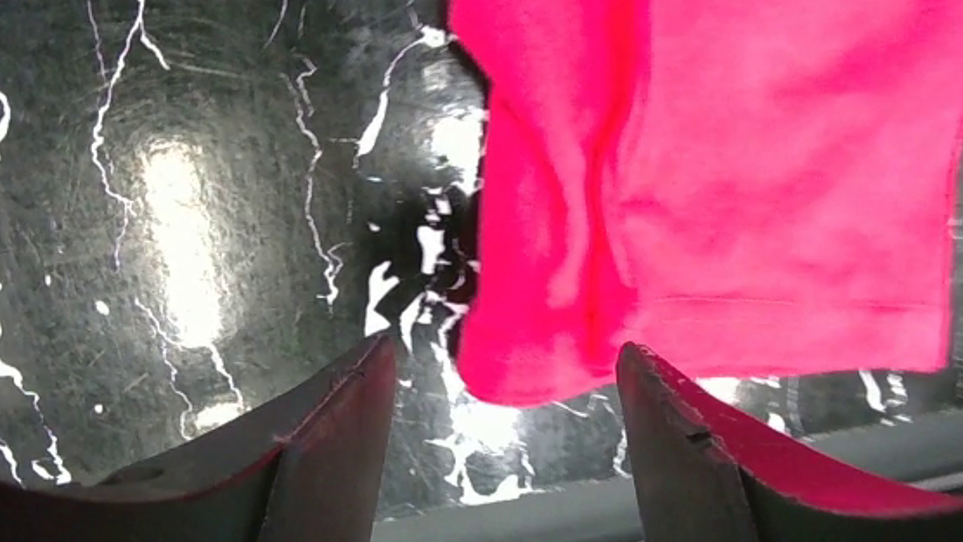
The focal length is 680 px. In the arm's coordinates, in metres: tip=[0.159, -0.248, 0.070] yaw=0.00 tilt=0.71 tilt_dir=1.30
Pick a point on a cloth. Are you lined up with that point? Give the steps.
Cloth: pixel (730, 49)
Going straight down, the gripper lands at: (465, 306)
Error right in the picture ≈ 0.075 m
Error up in the picture ≈ 0.076 m
Picture right, in the arm's axes = (cos(yaw), sin(yaw)) = (cos(0.00), sin(0.00)) = (1.000, 0.000)
Picture up, in the arm's axes = (-sin(yaw), cos(yaw)) = (0.000, 1.000)
Move = error right · picture right + error up · picture up = 0.075 · (1.000, 0.000) + 0.076 · (0.000, 1.000) = (0.075, 0.076) m
Target = tip + move = (0.159, -0.248) + (0.075, 0.076) = (0.234, -0.172) m
Distance to move = √(0.075² + 0.076²) = 0.107 m
Lined up (within 0.02 m)? 0.107 ≥ 0.02, so no
